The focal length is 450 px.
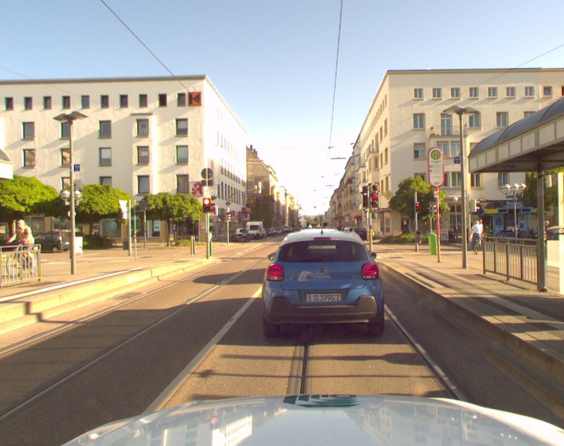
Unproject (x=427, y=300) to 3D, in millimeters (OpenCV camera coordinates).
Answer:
(2688, 1402, 8010)

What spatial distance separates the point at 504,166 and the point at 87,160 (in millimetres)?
49387

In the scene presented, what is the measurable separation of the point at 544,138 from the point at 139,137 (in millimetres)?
48552

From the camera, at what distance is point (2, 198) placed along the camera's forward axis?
124ft

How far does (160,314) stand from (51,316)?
1.93 meters

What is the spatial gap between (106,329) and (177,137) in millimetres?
44495

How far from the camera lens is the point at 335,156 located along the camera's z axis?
158 feet

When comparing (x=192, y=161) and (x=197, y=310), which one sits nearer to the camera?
(x=197, y=310)

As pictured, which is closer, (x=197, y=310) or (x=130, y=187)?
(x=197, y=310)

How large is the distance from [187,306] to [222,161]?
5045cm

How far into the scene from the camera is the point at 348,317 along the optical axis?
581 cm

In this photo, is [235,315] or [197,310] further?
[197,310]

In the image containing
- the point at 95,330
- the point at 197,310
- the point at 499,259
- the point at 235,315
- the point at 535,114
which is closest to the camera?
the point at 535,114

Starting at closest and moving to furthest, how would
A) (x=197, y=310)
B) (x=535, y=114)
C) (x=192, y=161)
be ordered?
(x=535, y=114) → (x=197, y=310) → (x=192, y=161)

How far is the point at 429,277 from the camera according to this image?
981 cm

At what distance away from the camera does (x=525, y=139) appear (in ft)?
19.3

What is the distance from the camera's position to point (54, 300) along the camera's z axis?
8852 millimetres

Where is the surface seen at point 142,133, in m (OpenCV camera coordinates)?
(-15.11, -9.66, 50.45)

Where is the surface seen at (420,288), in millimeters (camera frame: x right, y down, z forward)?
(2862, 1330, 9016)

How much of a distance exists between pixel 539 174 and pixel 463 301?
3256mm

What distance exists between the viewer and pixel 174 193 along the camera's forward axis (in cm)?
4948

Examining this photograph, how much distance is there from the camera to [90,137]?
50.2 metres

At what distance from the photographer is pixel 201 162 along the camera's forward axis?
162ft
